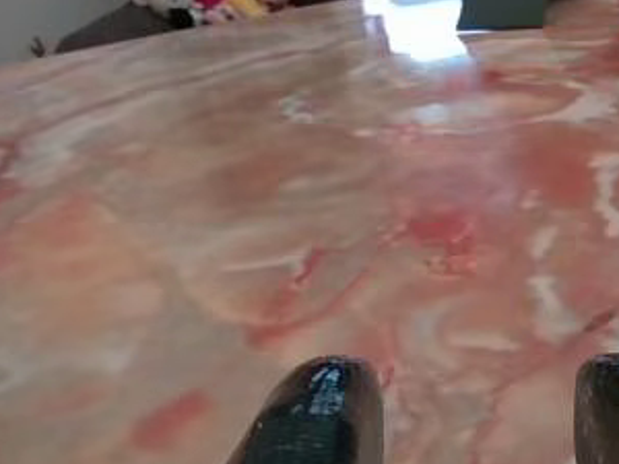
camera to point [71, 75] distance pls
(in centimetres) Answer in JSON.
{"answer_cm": 76.5}
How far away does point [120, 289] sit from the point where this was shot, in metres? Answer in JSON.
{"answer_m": 0.348}
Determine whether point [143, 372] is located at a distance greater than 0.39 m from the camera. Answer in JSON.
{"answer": false}
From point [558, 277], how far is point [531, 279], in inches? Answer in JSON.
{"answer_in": 0.4}
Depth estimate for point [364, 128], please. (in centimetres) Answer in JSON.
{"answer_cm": 46.6}
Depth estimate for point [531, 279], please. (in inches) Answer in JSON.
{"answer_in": 11.0}
